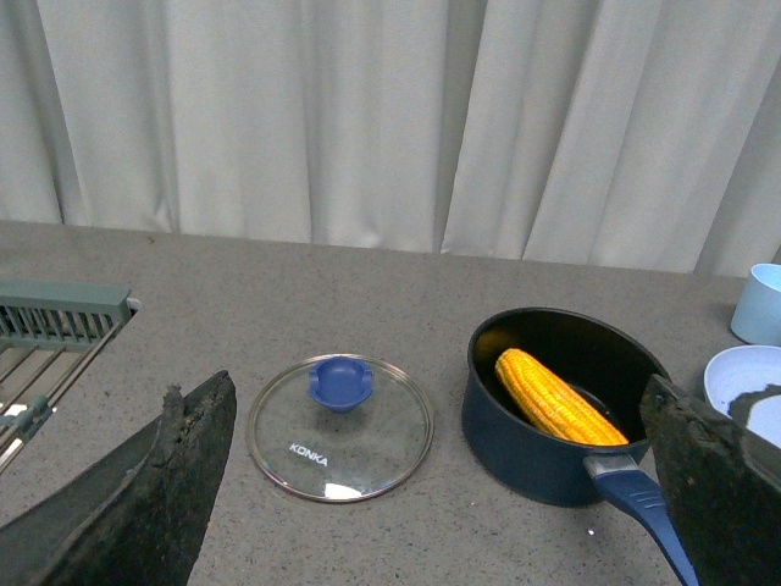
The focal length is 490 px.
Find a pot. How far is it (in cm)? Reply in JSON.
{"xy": [554, 470], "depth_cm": 36.4}
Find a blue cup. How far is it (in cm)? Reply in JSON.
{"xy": [758, 311], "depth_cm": 57.8}
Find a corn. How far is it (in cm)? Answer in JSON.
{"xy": [546, 399], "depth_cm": 40.5}
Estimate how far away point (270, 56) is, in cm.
59.7
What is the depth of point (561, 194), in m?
0.667
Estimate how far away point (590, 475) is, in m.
0.341
